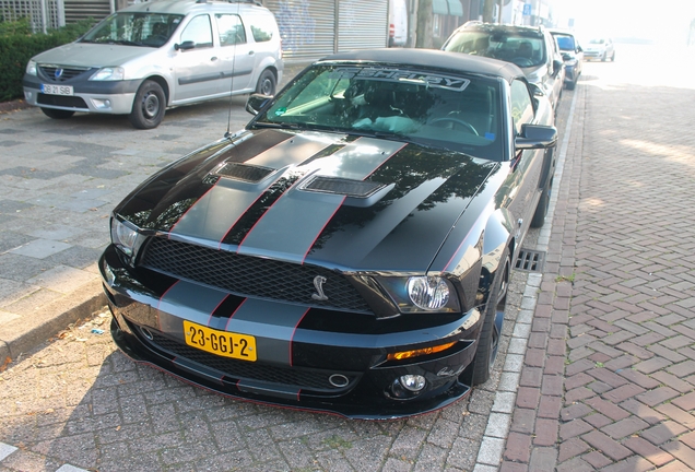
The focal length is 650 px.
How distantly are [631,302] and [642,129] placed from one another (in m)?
8.48

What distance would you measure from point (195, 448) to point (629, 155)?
8.66m

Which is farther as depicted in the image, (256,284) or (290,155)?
(290,155)

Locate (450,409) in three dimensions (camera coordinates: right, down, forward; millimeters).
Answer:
(520, 873, 3287)

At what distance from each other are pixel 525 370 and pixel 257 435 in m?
1.60

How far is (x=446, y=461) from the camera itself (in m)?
2.89

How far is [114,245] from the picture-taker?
134 inches

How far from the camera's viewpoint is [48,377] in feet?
11.1

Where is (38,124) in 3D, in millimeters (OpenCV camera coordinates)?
(-4382, -1590, 9258)

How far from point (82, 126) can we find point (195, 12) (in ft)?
8.30

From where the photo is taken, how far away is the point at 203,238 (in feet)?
9.71

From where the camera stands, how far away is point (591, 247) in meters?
5.77

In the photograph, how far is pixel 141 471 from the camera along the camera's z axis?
2.69m

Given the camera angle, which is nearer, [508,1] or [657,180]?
[657,180]

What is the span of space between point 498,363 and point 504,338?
0.35m

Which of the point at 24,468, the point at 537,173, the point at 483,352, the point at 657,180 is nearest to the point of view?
the point at 24,468

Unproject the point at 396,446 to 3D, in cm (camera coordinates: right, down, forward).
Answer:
(22, 95, 296)

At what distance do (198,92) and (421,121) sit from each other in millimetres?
6785

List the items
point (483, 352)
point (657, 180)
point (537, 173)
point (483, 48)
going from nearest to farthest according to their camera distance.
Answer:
point (483, 352) → point (537, 173) → point (657, 180) → point (483, 48)

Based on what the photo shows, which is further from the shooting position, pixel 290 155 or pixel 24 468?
pixel 290 155

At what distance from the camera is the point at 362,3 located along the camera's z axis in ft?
77.6

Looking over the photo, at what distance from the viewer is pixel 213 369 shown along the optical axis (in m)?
3.03

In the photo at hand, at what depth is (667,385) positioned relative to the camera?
3596mm
